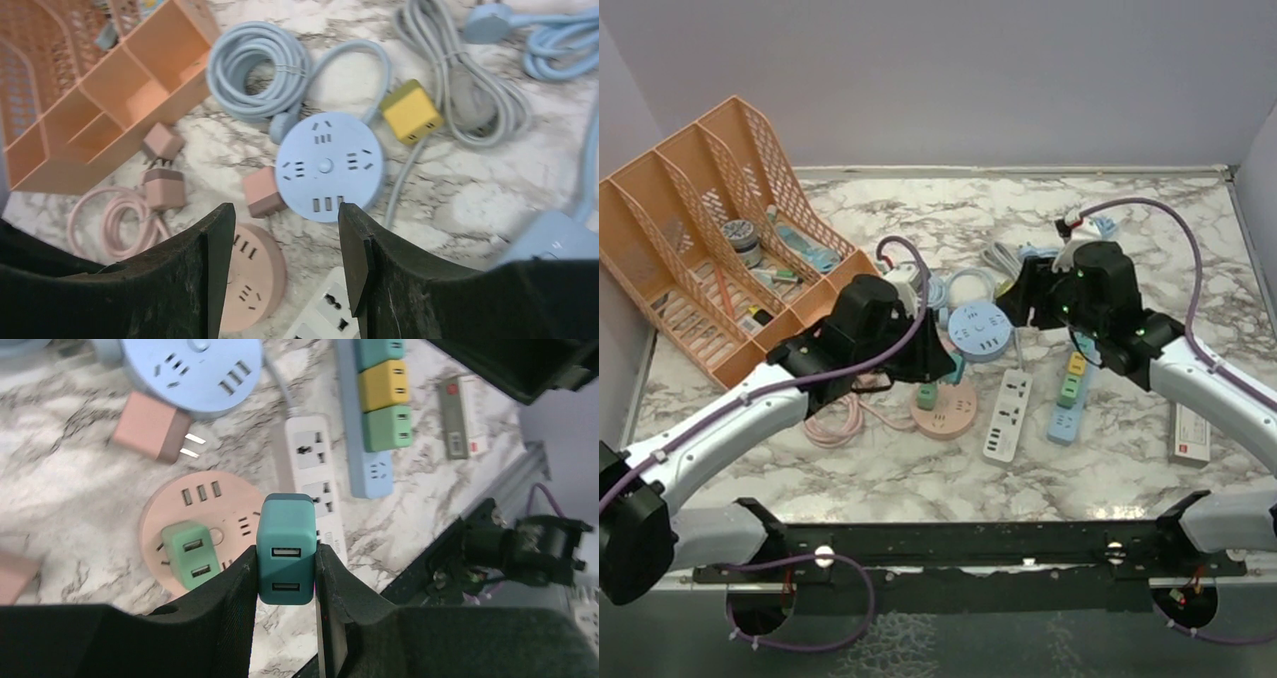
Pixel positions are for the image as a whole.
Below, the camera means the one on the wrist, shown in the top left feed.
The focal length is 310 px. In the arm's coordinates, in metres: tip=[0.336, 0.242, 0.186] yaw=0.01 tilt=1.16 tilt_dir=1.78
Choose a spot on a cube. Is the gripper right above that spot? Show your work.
Cube: pixel (412, 111)
Spot straight below the gripper: (362, 226)
Error right in the picture ≈ 0.056 m
Error up in the picture ≈ 0.094 m
Picture right, in the arm's axes = (cos(yaw), sin(yaw)) = (cos(0.01), sin(0.01)) = (1.000, 0.010)
Picture up, in the arm's axes = (-sin(yaw), cos(yaw)) = (-0.010, 1.000)
Move = error right * picture right + error up * picture up = 0.056 * (1.000, 0.010) + 0.094 * (-0.010, 1.000) = (0.055, 0.095) m
New position = tip + move = (0.336, 0.242) + (0.055, 0.095) = (0.391, 0.337) m
Distance to move = sqrt(0.055^2 + 0.095^2) = 0.110 m
Lined up (within 0.02 m)? 0.110 >= 0.02, so no
